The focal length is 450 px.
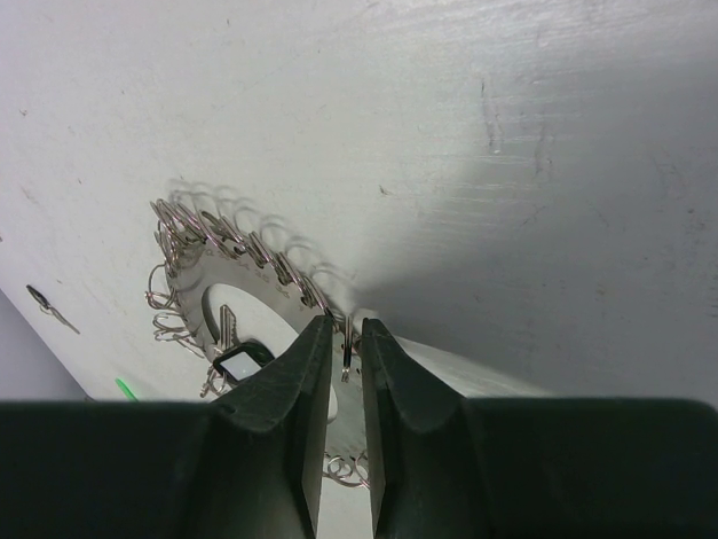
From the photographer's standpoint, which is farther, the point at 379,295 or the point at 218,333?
the point at 218,333

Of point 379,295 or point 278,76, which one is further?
point 379,295

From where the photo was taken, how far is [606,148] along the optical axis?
0.080 m

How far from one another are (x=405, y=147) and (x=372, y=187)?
0.017m

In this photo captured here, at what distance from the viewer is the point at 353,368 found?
178mm

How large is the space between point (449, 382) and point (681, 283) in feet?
0.254

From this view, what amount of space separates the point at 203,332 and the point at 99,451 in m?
0.221

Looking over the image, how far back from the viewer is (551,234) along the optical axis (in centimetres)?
9.6

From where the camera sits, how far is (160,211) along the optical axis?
0.646 ft

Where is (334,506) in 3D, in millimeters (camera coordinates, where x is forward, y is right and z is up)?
(305, -16, -161)

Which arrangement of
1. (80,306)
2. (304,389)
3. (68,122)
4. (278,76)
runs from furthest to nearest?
(80,306), (68,122), (278,76), (304,389)

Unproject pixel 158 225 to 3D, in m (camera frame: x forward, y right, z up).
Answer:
(0.207, -0.093, 0.020)

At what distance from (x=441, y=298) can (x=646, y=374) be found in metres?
0.052

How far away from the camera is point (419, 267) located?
0.410 ft

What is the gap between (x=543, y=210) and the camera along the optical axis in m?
0.094

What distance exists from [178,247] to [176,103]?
0.074 m

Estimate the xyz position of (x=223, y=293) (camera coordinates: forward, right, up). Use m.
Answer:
(0.210, -0.063, -0.011)

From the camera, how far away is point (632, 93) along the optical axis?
7.3 cm

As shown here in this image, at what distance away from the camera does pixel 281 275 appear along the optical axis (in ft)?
0.542

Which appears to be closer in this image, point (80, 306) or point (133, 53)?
point (133, 53)

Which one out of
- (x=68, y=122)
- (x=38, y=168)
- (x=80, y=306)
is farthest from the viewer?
(x=80, y=306)

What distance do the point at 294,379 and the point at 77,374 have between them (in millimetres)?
824

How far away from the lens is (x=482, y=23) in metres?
0.080
